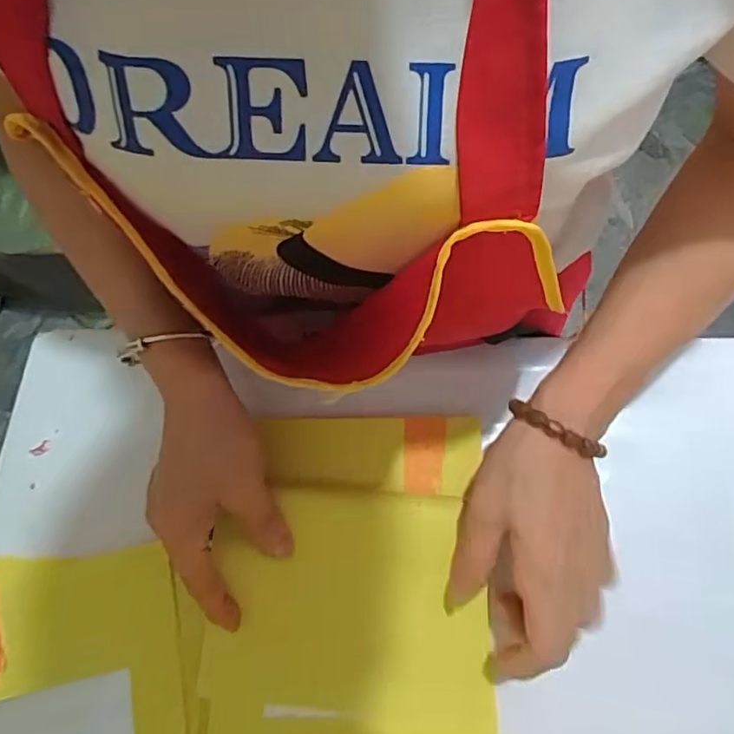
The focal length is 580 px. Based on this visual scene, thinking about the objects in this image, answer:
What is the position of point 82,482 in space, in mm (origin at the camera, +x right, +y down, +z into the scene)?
(-187, 70, 418)

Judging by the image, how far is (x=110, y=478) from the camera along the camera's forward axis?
16.44 inches

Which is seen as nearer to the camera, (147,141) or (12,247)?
(147,141)

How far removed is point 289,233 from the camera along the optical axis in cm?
19.4

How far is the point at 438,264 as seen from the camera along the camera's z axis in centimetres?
18.9

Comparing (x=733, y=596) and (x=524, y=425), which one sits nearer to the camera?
(x=524, y=425)

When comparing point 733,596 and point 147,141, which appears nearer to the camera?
point 147,141

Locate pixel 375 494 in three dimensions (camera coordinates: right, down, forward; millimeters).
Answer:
(7, 71, 362)

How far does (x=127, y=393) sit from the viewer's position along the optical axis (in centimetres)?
43.1

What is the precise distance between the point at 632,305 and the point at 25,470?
1.312 ft

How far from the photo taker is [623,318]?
29.0 centimetres

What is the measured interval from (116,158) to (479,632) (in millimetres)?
307

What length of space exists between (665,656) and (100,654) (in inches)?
14.02

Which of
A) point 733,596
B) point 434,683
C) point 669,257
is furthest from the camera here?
point 733,596

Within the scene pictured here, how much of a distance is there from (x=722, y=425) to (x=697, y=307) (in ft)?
0.501

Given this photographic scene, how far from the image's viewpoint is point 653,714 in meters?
0.406

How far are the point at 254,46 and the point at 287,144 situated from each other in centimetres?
2.8

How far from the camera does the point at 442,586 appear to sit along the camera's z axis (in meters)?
0.352

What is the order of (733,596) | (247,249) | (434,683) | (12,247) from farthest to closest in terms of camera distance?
(12,247), (733,596), (434,683), (247,249)

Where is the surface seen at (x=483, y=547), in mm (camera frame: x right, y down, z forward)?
(60, 85, 304)

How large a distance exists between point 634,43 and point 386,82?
0.235 feet

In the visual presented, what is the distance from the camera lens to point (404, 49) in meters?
0.147

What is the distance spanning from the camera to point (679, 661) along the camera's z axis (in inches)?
15.82
